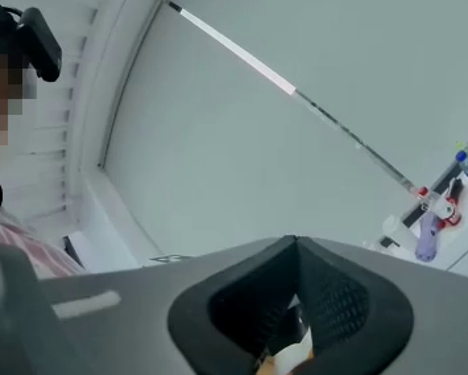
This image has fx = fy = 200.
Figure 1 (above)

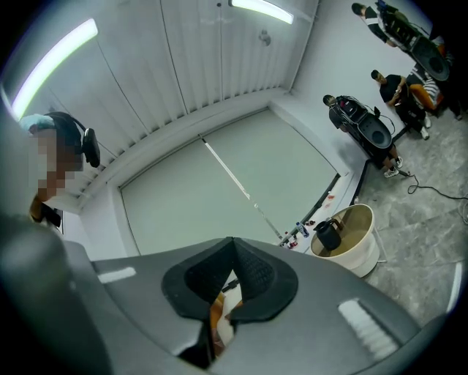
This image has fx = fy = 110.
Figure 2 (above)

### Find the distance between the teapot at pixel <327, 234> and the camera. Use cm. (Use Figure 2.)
57.4 cm.

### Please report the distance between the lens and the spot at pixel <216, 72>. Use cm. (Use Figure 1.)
101.7 cm.

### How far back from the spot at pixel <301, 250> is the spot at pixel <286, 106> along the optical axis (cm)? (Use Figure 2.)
105.3 cm.

